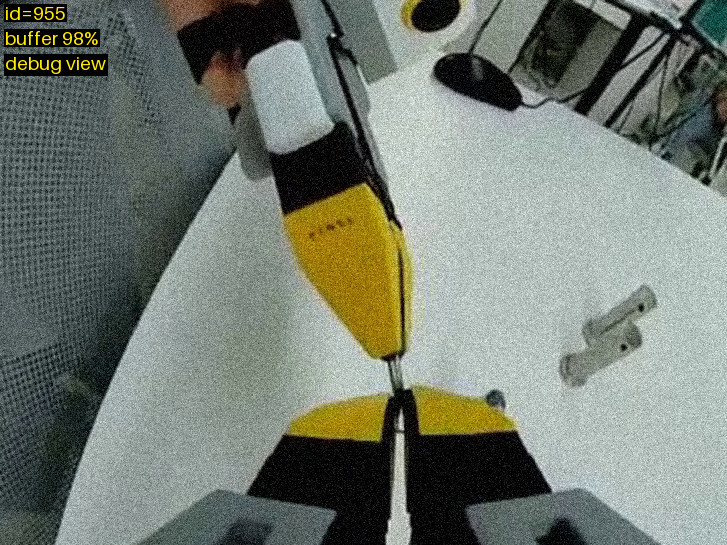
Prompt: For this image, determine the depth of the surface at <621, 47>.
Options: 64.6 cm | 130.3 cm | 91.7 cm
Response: 64.6 cm

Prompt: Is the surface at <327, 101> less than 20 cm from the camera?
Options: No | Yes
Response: Yes

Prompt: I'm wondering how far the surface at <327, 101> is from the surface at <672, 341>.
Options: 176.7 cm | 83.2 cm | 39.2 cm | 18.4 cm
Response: 39.2 cm

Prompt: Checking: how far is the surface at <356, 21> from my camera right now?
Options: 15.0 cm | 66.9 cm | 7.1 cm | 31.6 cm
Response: 15.0 cm

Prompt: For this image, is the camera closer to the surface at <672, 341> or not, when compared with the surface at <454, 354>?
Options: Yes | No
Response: No

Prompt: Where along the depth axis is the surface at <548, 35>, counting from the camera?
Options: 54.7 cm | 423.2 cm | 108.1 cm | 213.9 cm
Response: 213.9 cm

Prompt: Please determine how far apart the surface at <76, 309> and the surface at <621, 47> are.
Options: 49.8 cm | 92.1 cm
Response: 92.1 cm

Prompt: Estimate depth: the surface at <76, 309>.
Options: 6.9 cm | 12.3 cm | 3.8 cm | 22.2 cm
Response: 22.2 cm

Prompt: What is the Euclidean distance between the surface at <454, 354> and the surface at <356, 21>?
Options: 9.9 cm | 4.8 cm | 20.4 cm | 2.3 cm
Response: 20.4 cm

